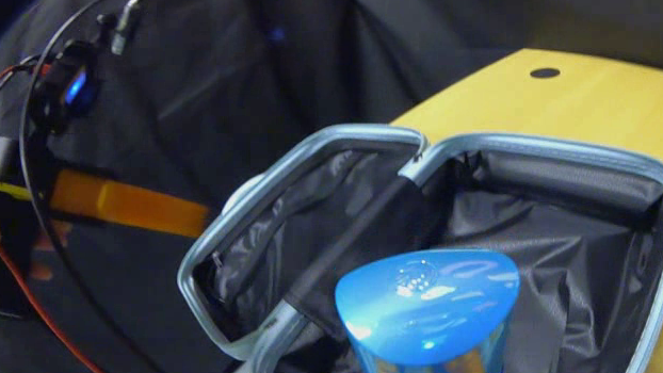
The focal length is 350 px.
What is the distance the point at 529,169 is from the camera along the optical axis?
253 mm

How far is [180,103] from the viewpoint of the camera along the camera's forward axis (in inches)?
31.38

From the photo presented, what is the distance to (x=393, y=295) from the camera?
7.7 cm

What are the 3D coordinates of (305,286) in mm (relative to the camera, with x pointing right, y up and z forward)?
(-21, -80, 241)

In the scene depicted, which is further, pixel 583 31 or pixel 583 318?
pixel 583 31

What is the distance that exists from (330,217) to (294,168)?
123mm

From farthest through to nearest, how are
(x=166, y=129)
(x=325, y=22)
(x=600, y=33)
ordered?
(x=325, y=22), (x=166, y=129), (x=600, y=33)

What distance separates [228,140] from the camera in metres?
0.90

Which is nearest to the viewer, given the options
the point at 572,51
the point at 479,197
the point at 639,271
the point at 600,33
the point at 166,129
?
the point at 639,271

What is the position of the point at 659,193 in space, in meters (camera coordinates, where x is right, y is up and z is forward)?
(0.220, 0.009, 0.159)

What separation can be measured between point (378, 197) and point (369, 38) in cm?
87.2

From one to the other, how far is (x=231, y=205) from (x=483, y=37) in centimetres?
67.9

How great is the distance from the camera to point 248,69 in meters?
0.88

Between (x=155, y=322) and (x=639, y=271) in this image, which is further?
(x=155, y=322)

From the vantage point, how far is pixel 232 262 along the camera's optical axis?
0.34 meters

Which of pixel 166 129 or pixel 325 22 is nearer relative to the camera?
pixel 166 129

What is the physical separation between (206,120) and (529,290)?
33.45 inches

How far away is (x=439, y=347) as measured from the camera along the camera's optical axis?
0.06 m

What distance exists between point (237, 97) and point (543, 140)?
81.0 cm

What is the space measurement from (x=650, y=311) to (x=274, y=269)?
0.30 m

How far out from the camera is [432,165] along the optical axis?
29.0 centimetres

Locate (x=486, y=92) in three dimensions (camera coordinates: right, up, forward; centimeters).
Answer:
(26.2, 20.5, 56.0)

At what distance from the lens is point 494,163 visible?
279 millimetres
